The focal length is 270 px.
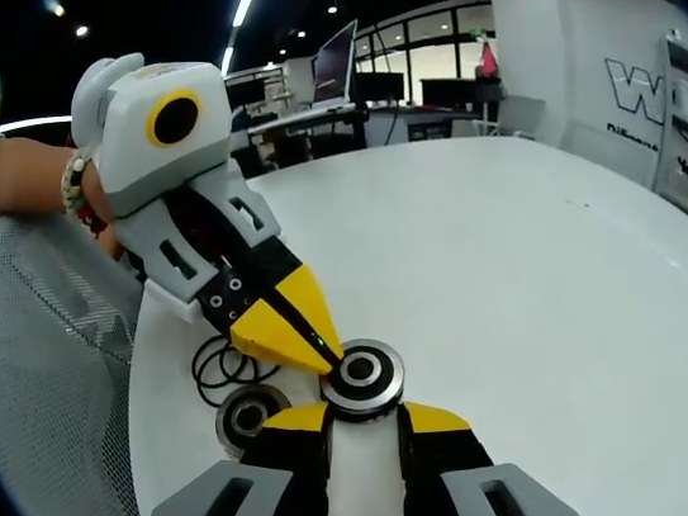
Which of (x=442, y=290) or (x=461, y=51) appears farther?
(x=461, y=51)

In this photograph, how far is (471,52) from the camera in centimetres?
195.5

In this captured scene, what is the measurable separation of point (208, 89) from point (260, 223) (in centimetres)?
7.3

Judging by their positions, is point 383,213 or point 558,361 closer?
point 558,361

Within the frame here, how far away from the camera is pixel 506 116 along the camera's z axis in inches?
63.47

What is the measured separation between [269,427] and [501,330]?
0.476 feet

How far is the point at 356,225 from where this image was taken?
0.928 feet

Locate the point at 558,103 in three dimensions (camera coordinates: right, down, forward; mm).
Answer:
(1431, -1111, 1163)

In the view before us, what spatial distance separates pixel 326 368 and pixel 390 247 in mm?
147

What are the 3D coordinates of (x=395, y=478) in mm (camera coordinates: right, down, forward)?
(21, 97, 87)

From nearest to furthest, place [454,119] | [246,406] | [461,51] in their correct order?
[246,406], [454,119], [461,51]

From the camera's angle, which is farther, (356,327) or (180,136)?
(356,327)

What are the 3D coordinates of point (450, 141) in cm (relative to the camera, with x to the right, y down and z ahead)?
(29.3, -33.5, 66.4)

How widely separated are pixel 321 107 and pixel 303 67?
3999 millimetres

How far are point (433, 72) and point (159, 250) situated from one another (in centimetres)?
346.1

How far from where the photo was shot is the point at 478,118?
1.769 metres

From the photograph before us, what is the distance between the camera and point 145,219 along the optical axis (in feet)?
0.323

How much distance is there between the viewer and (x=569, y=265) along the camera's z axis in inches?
7.23

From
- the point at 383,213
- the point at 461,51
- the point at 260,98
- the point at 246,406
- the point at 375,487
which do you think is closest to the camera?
the point at 375,487

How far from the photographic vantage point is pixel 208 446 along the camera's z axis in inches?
4.12

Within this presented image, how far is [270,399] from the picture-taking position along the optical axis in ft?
0.367

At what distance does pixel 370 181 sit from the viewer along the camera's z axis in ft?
1.311

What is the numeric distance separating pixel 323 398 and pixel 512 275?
0.560ft
